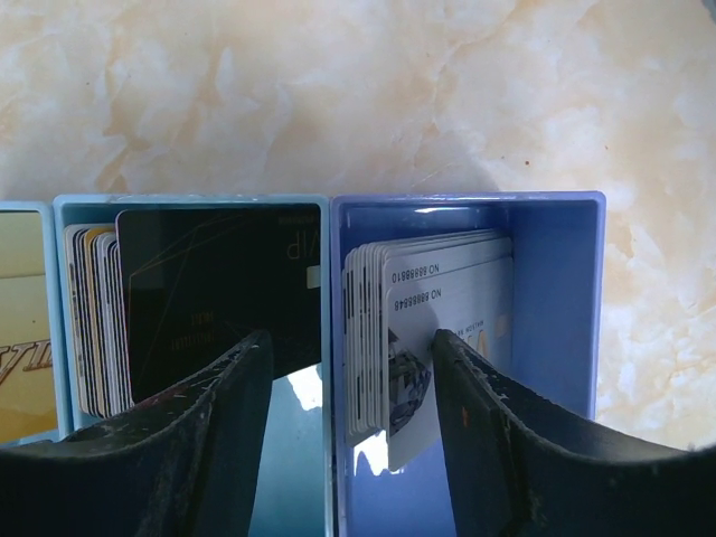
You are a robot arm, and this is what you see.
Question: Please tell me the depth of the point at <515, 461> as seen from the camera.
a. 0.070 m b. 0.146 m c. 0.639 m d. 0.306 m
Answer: a.

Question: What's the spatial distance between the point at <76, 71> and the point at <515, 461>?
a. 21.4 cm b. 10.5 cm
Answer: a.

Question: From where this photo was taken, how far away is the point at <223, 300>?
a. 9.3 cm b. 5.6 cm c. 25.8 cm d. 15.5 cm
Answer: d.

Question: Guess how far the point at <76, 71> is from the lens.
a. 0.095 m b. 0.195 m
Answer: b.

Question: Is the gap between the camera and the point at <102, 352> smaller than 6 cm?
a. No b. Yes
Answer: a.

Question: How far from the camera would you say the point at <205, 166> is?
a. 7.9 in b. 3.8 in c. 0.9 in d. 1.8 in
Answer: a.

